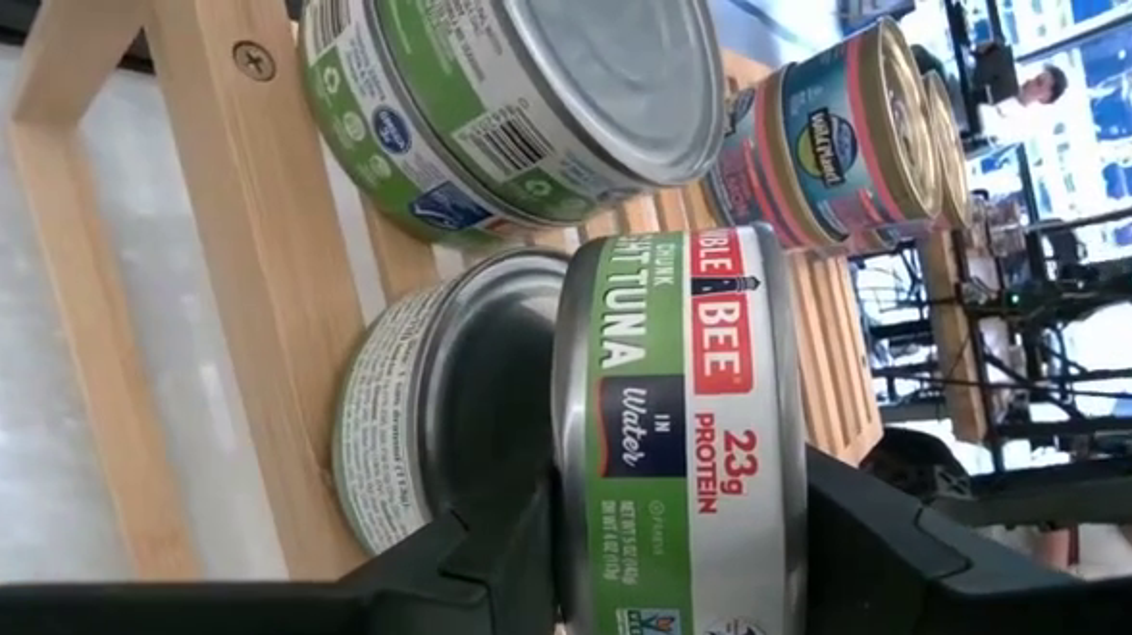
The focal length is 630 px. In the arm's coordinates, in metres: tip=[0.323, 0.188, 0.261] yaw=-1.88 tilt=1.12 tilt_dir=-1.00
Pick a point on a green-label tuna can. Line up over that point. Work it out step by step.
Green-label tuna can: at (678, 462)
Going straight down, the gripper lands at: (148, 550)
Gap right in the picture ≈ -0.024 m (as if seen from straight overhead; perspective puts the point's pixel right of the landing spot)
Gap up in the picture ≈ -0.008 m (as if seen from straight overhead; perspective puts the point's pixel above the landing spot)
Picture right, in the arm's axes = (cos(yaw), sin(yaw)) = (cos(-1.88), sin(-1.88)) = (-0.304, -0.953)
Picture up, in the arm's axes = (-sin(yaw), cos(yaw)) = (0.953, -0.304)
Move = gap right * picture right + gap up * picture up = -0.024 * (-0.304, -0.953) + (-0.008) * (0.953, -0.304) = (0.000, 0.025) m
Goal = tip + move = (0.323, 0.188) + (0.000, 0.025) = (0.323, 0.213) m
Distance to move = sqrt(0.000^2 + 0.025^2) = 0.025 m
Lined up before moving (within 0.02 m)? 0.025 >= 0.02, so no
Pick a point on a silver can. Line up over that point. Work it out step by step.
Silver can: at (434, 416)
Going straight down, the gripper lands at: (148, 550)
Gap right in the picture ≈ -0.026 m (as if seen from straight overhead; perspective puts the point's pixel right of the landing spot)
Gap up in the picture ≈ 0.008 m
Picture right, in the arm's axes = (cos(yaw), sin(yaw)) = (cos(-1.88), sin(-1.88)) = (-0.304, -0.953)
Picture up, in the arm's axes = (-sin(yaw), cos(yaw)) = (0.953, -0.304)
Move = gap right * picture right + gap up * picture up = -0.026 * (-0.304, -0.953) + 0.008 * (0.953, -0.304) = (0.016, 0.022) m
Goal = tip + move = (0.323, 0.188) + (0.016, 0.022) = (0.339, 0.210) m
Distance to move = sqrt(0.016^2 + 0.022^2) = 0.027 m
Lined up before moving (within 0.02 m)? 0.027 >= 0.02, so no
